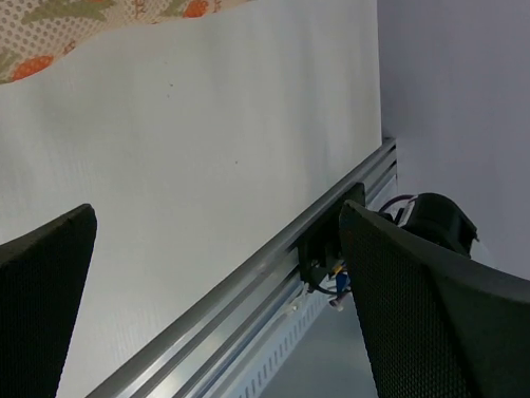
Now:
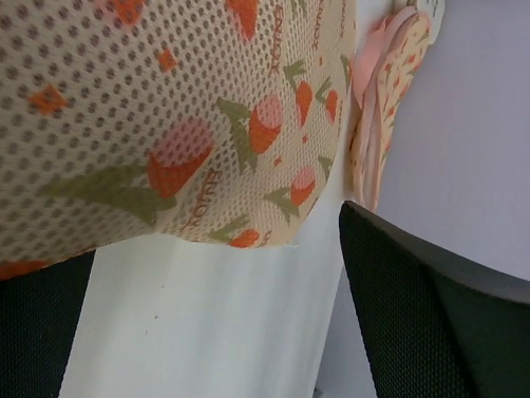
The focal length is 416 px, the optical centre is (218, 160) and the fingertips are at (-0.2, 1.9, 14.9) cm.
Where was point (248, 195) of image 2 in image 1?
out of view
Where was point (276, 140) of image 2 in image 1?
out of view
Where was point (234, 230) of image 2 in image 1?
[181, 5]
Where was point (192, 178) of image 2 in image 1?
out of view
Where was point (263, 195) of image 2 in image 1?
out of view
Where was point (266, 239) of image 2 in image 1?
[218, 2]
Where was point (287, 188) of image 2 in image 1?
out of view
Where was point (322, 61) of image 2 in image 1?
out of view
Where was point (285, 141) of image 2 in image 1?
out of view
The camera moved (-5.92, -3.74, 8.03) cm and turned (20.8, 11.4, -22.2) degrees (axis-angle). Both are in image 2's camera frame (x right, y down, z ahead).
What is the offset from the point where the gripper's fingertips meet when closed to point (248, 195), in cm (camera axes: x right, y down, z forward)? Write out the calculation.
In image 1: out of view, so can't triangulate
Depth ≈ 16.1 cm
Right of the camera = (x − centre x) × depth / focal length = (248 − 218) × 16.1 / 416 = 1.2 cm
Down from the camera = (y − centre y) × depth / focal length = (195 − 160) × 16.1 / 416 = 1.4 cm
From the fingertips = (right, down, depth) − fingertips = (1.2, 1.4, 16.1) − (-0.2, 1.9, 14.9) = (1.4, -0.5, 1.2) cm
Between the fingers? maybe
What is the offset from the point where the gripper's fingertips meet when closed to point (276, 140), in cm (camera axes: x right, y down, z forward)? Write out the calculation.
In image 1: out of view, so can't triangulate
Depth ≈ 16.4 cm
Right of the camera = (x − centre x) × depth / focal length = (276 − 218) × 16.4 / 416 = 2.3 cm
Down from the camera = (y − centre y) × depth / focal length = (140 − 160) × 16.4 / 416 = -0.8 cm
From the fingertips = (right, down, depth) − fingertips = (2.3, -0.8, 16.4) − (-0.2, 1.9, 14.9) = (2.5, -2.7, 1.5) cm
Between the fingers? no
